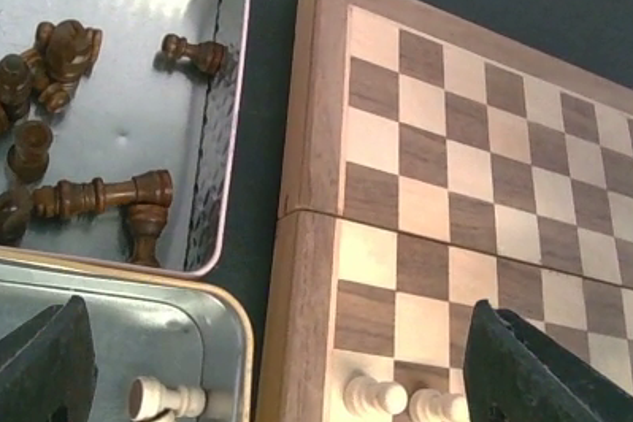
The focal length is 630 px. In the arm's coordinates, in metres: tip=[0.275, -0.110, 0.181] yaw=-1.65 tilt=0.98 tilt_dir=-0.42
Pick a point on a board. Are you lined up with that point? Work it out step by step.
Board: pixel (464, 168)
Spot straight below the gripper: (82, 389)
Error right in the image: about 0.178 m
Error up in the image: about 0.112 m
Image right, in the arm's axes = (cos(yaw), sin(yaw)) = (cos(-1.65), sin(-1.65)) = (-0.079, -0.997)
Image up, in the arm's axes = (-sin(yaw), cos(yaw)) = (0.997, -0.079)
Move = error right * image right + error up * image up = 0.178 * (-0.079, -0.997) + 0.112 * (0.997, -0.079) = (0.098, -0.186) m
Target = tip + move = (0.275, -0.110) + (0.098, -0.186) = (0.373, -0.296) m
Distance to move = sqrt(0.098^2 + (-0.186)^2) = 0.210 m
Lined up (within 0.02 m)? 0.210 >= 0.02, so no
